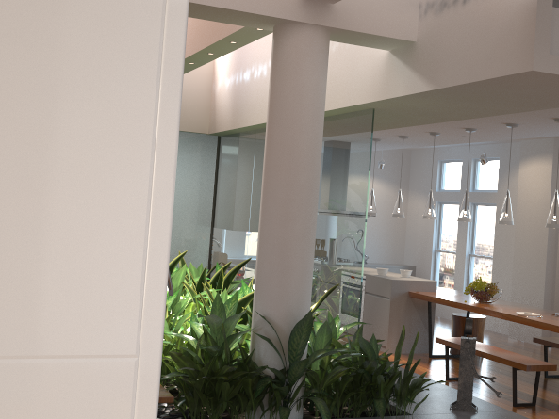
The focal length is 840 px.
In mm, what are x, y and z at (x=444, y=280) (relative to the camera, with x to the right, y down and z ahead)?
(2631, 1129, 13209)

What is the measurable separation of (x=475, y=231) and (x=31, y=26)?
12.0 m

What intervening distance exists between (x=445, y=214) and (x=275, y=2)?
30.5ft

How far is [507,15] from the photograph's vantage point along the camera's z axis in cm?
405

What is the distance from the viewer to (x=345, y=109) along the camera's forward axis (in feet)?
19.3

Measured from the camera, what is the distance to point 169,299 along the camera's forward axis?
6184 mm

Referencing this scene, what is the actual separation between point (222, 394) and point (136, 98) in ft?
11.6

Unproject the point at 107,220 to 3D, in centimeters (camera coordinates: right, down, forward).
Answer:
(-22, 1, 109)

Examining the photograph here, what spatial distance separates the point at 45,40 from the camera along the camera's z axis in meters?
1.06

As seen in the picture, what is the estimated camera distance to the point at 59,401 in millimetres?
1075

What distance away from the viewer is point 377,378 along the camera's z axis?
479 centimetres

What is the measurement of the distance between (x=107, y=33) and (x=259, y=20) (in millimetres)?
3680

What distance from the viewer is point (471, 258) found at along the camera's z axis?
493 inches

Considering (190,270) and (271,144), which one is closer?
(271,144)

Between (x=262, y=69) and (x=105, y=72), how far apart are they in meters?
6.42

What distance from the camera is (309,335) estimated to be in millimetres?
4571

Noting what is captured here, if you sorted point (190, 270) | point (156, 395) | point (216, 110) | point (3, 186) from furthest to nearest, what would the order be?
point (216, 110), point (190, 270), point (156, 395), point (3, 186)

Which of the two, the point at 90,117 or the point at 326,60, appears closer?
the point at 90,117

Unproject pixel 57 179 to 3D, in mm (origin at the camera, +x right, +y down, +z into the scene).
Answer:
(-275, -38, 1066)

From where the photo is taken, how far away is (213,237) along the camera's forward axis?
8.96m

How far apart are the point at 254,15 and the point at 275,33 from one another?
222mm

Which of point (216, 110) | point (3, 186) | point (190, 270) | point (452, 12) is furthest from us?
point (216, 110)

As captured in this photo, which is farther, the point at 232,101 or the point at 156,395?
the point at 232,101
